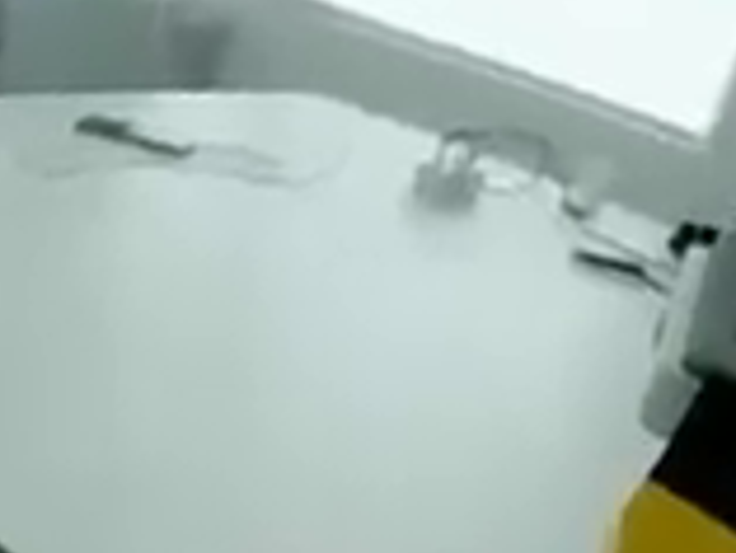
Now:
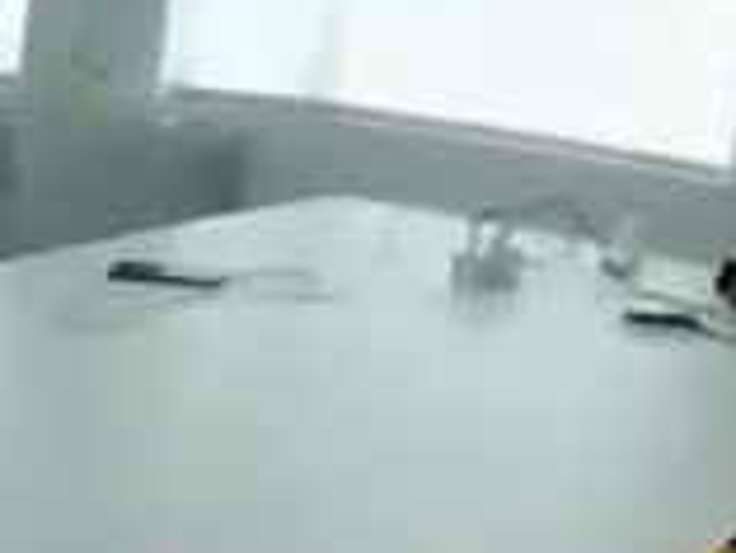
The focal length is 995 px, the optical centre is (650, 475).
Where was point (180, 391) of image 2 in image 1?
[132, 246]
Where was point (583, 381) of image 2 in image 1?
[528, 308]
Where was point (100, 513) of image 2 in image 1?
[37, 345]
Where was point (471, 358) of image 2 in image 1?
[421, 266]
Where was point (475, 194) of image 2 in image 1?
[449, 114]
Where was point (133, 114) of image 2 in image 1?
out of view
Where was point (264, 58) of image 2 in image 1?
out of view
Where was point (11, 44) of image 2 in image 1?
out of view
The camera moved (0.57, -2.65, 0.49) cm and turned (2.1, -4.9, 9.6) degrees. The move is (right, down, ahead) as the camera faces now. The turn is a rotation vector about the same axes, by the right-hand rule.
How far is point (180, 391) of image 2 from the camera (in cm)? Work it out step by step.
Same point in image 1: (132, 246)
Lens distortion: too large to triangulate
Estimated depth ≈ 84.3 cm
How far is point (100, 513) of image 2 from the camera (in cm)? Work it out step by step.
Same point in image 1: (37, 345)
Lens distortion: too large to triangulate
Estimated depth ≈ 60.4 cm
